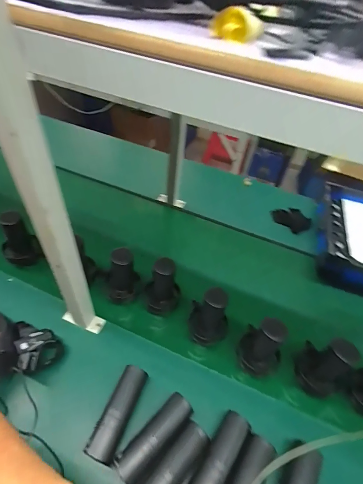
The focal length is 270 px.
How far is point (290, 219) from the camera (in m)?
1.00
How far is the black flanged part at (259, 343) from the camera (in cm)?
60.0
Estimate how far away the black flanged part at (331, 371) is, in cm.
58.7
